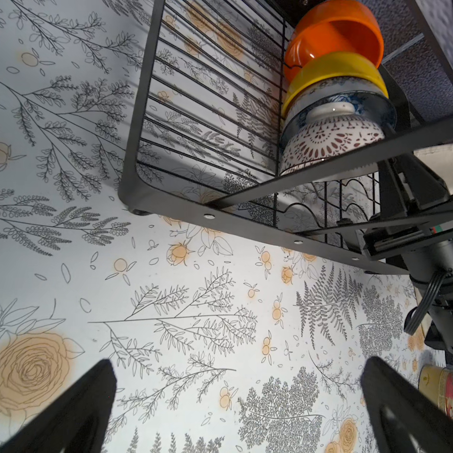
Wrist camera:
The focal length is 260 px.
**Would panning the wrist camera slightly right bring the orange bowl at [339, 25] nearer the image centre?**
Yes

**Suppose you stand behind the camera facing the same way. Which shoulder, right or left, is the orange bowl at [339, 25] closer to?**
Right

